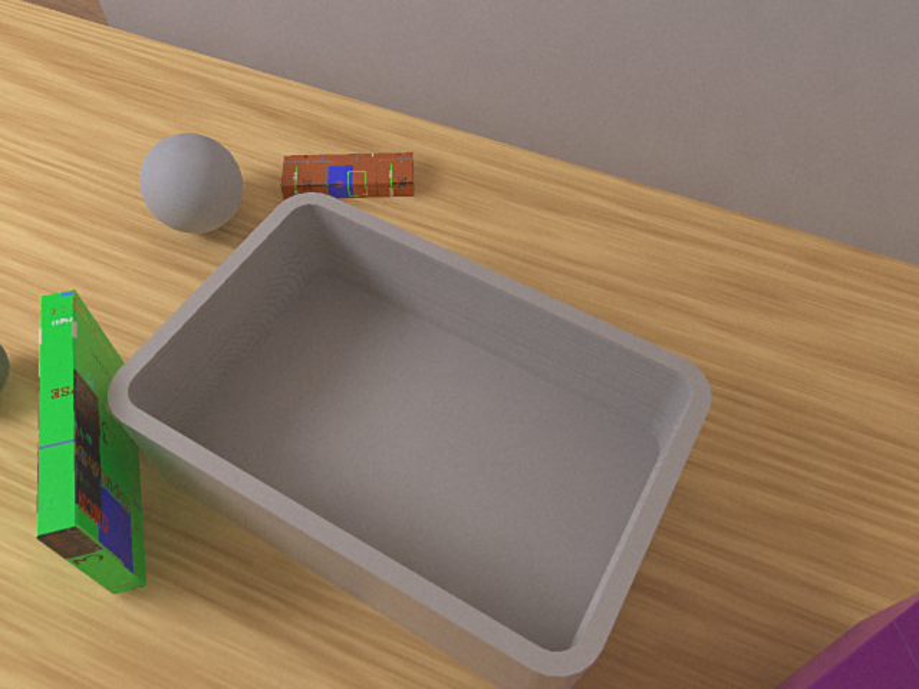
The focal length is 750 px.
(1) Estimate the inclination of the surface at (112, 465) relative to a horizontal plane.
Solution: 90°.
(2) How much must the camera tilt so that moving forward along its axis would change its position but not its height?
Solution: 57°.
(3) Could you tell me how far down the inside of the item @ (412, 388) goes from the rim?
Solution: 5.8 cm.
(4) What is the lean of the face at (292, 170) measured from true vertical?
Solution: 90°.
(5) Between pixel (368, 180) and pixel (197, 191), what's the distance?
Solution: 10.2 cm.
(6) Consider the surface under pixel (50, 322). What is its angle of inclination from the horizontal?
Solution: 0°.
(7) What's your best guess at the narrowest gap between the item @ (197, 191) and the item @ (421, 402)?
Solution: 5.3 cm.
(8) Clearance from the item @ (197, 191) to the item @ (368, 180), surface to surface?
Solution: 2.3 cm.
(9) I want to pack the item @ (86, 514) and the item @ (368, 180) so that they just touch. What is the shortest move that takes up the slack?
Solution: 14.3 cm.
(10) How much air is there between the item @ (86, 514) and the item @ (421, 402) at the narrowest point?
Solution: 0.8 cm.
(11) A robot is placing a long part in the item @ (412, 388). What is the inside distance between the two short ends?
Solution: 21.1 cm.
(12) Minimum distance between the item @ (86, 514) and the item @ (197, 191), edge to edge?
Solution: 8.6 cm.
